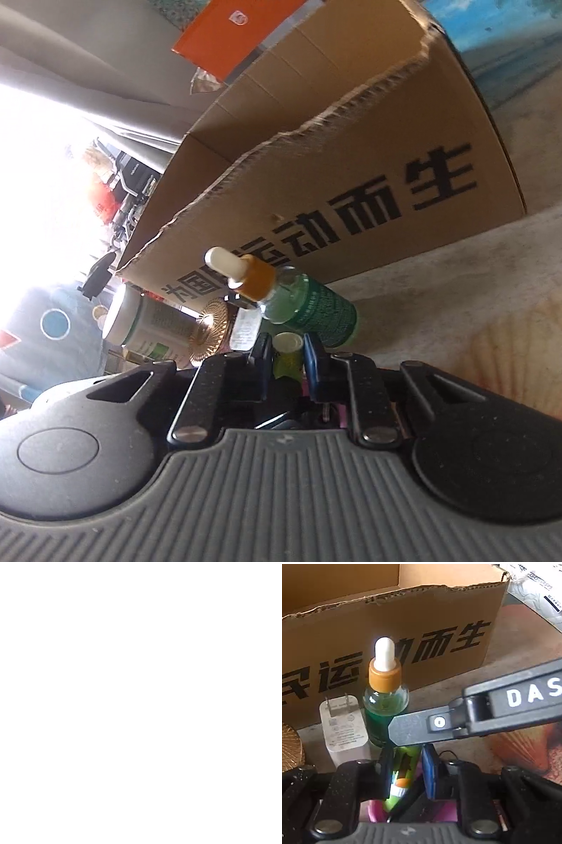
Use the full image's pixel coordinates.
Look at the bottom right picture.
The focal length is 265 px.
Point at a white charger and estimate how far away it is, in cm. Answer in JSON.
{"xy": [345, 726], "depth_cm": 17.3}
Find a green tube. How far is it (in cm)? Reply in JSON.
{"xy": [405, 765], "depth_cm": 15.6}
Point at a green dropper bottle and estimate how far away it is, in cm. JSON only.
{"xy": [386, 694], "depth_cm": 17.5}
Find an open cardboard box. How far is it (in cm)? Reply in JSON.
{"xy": [334, 659], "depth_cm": 18.3}
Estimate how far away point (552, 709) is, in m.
0.088
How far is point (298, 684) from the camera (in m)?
0.183
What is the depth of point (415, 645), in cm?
21.1
